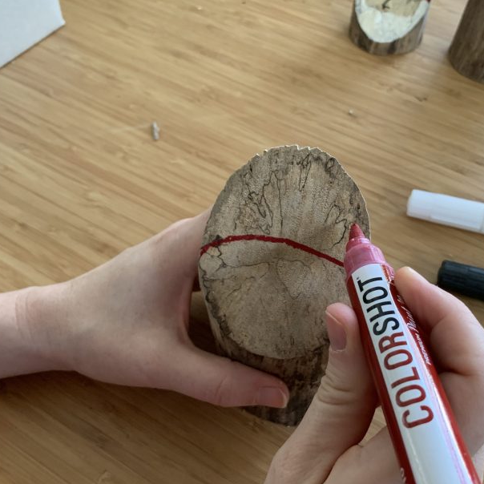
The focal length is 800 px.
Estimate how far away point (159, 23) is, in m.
0.53
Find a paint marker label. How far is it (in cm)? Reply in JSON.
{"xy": [414, 407], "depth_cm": 24.0}
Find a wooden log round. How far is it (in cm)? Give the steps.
Location: (280, 267)
Edge pixels: (265, 417), (290, 146)
Span in the image = √((290 - 265)² + (417 - 146)²) = 272 px
Actual span ≈ 10.4 cm
Depth = focal length × actual span / span in the image = 800 × 10.4 / 272 = 30.6 cm
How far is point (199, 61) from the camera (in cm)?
50.1
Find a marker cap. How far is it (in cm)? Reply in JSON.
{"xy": [481, 284], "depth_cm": 38.3}
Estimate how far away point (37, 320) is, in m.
0.34
